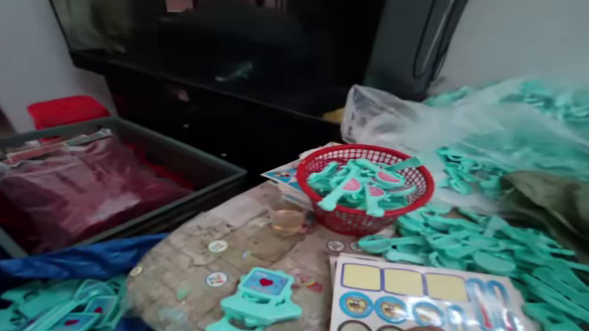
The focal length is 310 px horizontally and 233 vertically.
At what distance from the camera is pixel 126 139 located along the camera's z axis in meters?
1.32

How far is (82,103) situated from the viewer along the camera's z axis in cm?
144.4

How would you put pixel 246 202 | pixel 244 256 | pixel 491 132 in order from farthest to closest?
pixel 491 132, pixel 246 202, pixel 244 256

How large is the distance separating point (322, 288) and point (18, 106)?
1.79m

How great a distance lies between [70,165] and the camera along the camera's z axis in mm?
946

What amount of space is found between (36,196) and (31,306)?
55.5 cm

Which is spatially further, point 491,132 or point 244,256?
point 491,132

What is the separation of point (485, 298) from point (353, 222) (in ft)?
0.63

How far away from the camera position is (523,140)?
67.2cm

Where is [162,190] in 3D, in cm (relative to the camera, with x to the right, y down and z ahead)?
(-41.5, 10.6, 99.1)

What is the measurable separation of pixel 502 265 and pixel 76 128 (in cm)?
150.7

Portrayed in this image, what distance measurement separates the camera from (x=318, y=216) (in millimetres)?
494

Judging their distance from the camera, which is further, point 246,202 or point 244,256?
point 246,202

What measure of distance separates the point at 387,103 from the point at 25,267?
0.71m

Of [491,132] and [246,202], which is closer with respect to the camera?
[246,202]

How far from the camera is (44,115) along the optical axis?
145.8 cm

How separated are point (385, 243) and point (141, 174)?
2.793 ft

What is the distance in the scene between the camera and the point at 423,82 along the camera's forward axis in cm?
103.1

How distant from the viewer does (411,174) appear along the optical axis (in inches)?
18.32

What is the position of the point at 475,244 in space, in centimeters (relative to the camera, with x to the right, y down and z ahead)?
(25.4, 14.9, 42.4)

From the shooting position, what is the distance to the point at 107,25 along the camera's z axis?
1160 millimetres

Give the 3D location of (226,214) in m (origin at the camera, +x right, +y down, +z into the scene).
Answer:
(-0.111, 0.108, 0.509)

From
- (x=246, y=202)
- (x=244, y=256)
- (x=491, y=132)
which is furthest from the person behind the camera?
(x=491, y=132)
